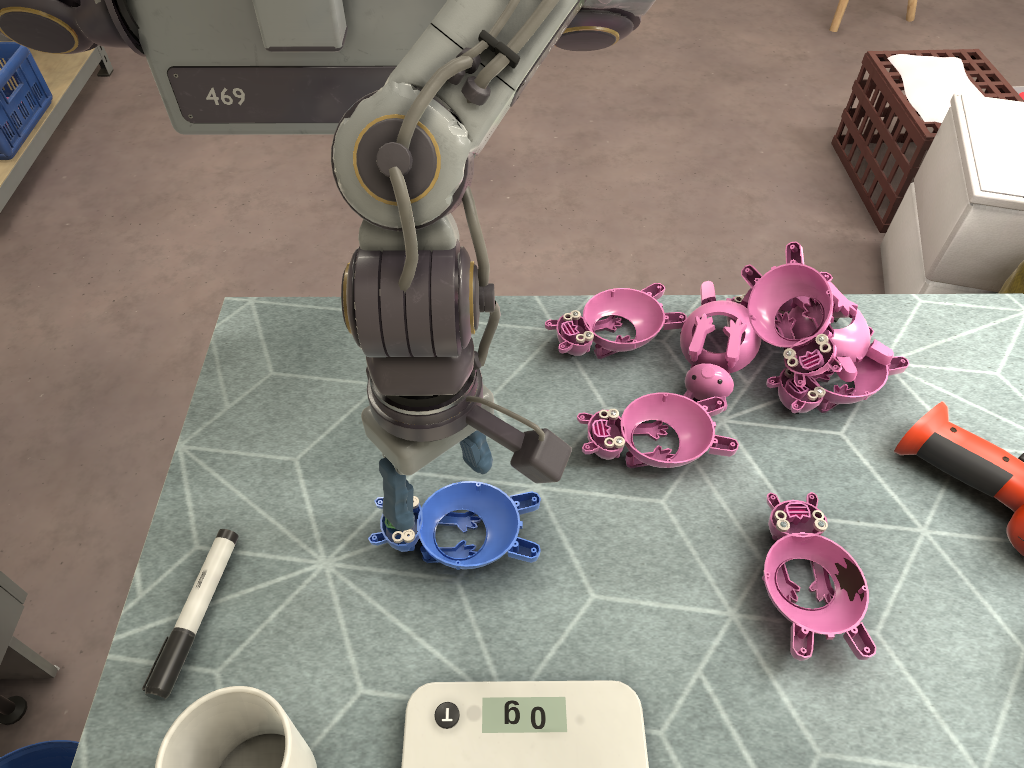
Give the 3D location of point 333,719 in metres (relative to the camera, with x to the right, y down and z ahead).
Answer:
(-0.131, 0.246, 0.553)

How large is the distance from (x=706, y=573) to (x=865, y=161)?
1.914m

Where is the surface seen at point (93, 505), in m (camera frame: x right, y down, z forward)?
(-0.798, 0.232, 1.438)

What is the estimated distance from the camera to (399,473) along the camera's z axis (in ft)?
1.573

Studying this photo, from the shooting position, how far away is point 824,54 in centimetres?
253.5

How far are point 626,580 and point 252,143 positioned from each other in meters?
1.985

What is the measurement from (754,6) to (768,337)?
8.205 ft

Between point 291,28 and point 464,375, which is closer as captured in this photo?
point 464,375

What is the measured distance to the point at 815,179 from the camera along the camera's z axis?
209.6 centimetres

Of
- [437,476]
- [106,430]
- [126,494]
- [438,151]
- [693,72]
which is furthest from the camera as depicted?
[693,72]

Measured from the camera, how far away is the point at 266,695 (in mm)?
471

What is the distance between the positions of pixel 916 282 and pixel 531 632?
138.4cm

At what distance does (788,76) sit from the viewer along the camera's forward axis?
2.444m

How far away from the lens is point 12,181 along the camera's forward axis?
1.947 meters

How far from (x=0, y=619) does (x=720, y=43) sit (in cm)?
256.7

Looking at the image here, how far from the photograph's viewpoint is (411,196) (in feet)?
1.149

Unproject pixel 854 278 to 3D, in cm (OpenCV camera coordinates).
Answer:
(83.7, -25.8, 184.3)

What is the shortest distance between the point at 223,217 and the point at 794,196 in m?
1.527

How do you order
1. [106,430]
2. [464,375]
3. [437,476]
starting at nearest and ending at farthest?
[464,375]
[437,476]
[106,430]

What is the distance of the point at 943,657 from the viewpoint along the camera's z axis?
0.583 meters

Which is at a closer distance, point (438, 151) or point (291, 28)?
point (438, 151)

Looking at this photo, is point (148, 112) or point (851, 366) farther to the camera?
point (148, 112)

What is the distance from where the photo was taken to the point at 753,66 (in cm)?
248.3
